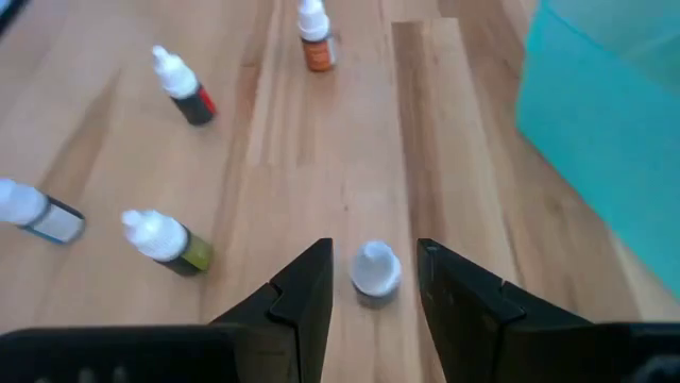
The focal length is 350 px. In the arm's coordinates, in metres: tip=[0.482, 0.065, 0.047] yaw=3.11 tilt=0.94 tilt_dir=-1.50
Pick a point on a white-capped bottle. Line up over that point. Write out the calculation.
White-capped bottle: pixel (374, 269)
Spot straight below the gripper: (382, 276)
Offset right in the image ≈ -0.003 m
Offset up in the image ≈ 0.003 m
Image right, in the arm's axes = (cos(yaw), sin(yaw)) = (cos(3.11), sin(3.11)) = (-1.000, 0.032)
Image up, in the arm's axes = (-sin(yaw), cos(yaw)) = (-0.032, -1.000)
Move = offset right * image right + offset up * image up = -0.003 * (-1.000, 0.032) + 0.003 * (-0.032, -1.000) = (0.003, -0.003) m
Target = tip + move = (0.482, 0.065) + (0.003, -0.003) = (0.485, 0.062) m
Length of the move = sqrt(0.003^2 + (-0.003)^2) = 0.004 m
Lined up already (within 0.02 m)? 0.004 < 0.02, so yes
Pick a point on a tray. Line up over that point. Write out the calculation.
Tray: pixel (595, 118)
Spot straight below the gripper: (382, 276)
Offset right in the image ≈ 0.087 m
Offset up in the image ≈ 0.055 m
Image right, in the arm's axes = (cos(yaw), sin(yaw)) = (cos(3.11), sin(3.11)) = (-1.000, 0.032)
Image up, in the arm's axes = (-sin(yaw), cos(yaw)) = (-0.032, -1.000)
Move = offset right * image right + offset up * image up = 0.087 * (-1.000, 0.032) + 0.055 * (-0.032, -1.000) = (-0.089, -0.052) m
Target = tip + move = (0.482, 0.065) + (-0.089, -0.052) = (0.393, 0.013) m
Length of the move = sqrt((-0.089)^2 + (-0.052)^2) = 0.103 m
Lined up already (within 0.02 m)? 0.103 >= 0.02, so no
